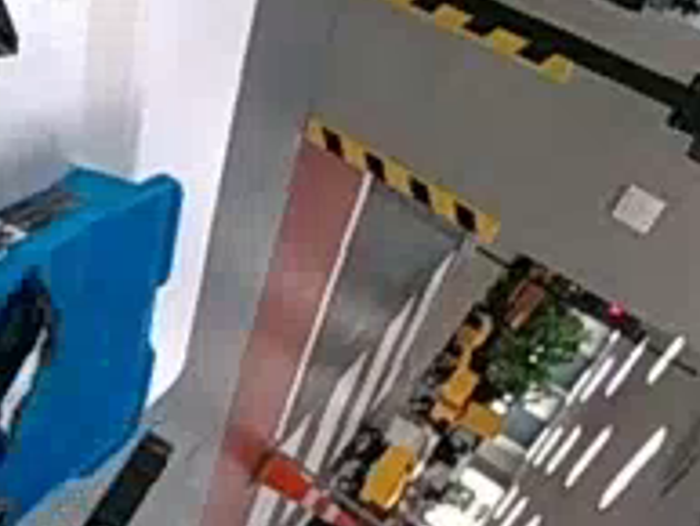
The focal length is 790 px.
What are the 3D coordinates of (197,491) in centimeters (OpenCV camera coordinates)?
(-81.0, 121.4, 409.5)

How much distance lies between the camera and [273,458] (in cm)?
494.2

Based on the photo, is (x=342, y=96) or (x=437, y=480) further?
(x=437, y=480)

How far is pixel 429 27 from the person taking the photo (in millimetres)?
2533

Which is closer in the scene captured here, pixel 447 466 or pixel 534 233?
pixel 534 233

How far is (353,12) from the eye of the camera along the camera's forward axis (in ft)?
8.62

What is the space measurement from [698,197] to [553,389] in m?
8.30

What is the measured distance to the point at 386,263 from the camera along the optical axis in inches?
201.66

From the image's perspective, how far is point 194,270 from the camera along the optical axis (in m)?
0.85

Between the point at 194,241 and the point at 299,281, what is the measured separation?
9.805 ft

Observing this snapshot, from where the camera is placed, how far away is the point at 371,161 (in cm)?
283.9

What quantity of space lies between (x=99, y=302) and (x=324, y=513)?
4.74 meters

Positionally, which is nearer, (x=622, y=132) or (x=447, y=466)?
(x=622, y=132)

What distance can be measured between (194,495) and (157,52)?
383.7 cm

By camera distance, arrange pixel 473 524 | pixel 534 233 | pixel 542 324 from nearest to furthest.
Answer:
1. pixel 534 233
2. pixel 473 524
3. pixel 542 324

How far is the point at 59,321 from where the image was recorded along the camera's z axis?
2.024 ft

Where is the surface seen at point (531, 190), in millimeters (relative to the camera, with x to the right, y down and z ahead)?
(584, -235, 2599)

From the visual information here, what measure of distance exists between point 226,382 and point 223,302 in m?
0.70

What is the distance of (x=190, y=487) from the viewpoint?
156.05 inches

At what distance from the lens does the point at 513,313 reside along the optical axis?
33.935 ft

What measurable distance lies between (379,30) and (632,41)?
31.65 inches

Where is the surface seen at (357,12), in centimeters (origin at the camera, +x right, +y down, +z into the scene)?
(2.0, -82.9, 262.0)

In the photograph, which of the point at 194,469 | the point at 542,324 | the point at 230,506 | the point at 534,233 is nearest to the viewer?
the point at 534,233
